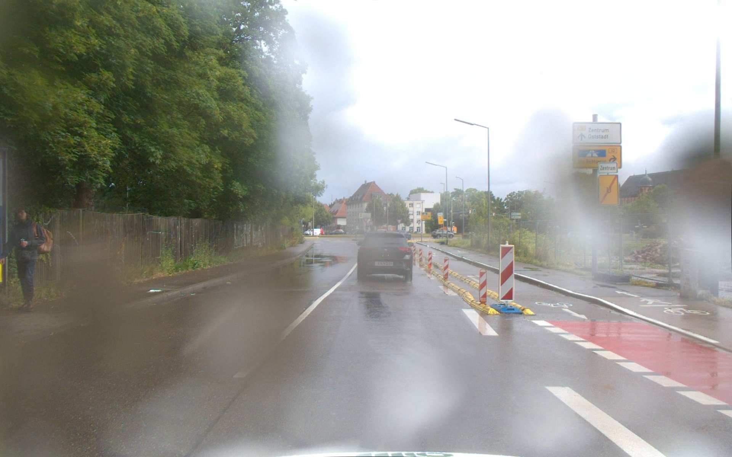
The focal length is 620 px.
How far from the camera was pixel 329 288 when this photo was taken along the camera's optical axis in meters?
17.2

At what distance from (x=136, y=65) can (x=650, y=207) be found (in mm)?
14801

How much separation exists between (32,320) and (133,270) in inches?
356

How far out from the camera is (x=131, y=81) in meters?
13.4

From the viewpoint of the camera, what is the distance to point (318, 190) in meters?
41.3

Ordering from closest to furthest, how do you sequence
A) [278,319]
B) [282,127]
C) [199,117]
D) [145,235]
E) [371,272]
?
1. [278,319]
2. [371,272]
3. [145,235]
4. [199,117]
5. [282,127]

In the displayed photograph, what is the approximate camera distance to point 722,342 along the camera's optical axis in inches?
358

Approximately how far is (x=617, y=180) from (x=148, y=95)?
13688mm

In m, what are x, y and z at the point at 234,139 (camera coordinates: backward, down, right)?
(-22.18, -2.94, -4.96)

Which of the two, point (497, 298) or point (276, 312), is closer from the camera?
point (276, 312)

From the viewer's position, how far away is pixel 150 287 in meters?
16.9

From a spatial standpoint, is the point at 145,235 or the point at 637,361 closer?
the point at 637,361

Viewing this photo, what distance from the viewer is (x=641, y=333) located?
9842 millimetres

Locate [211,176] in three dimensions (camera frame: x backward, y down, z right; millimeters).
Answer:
(-25394, -1914, -6619)

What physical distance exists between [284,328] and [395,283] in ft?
30.0

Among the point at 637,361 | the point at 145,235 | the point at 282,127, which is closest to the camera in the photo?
the point at 637,361

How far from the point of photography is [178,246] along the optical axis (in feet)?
78.7

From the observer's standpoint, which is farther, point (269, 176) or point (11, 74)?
point (269, 176)

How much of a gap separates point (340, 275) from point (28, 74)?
1018 cm

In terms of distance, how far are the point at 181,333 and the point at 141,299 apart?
16.8 feet

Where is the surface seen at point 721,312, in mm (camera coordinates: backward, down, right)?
(-12108, 1645, 6882)

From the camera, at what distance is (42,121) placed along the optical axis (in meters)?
9.64

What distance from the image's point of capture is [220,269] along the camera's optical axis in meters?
25.4
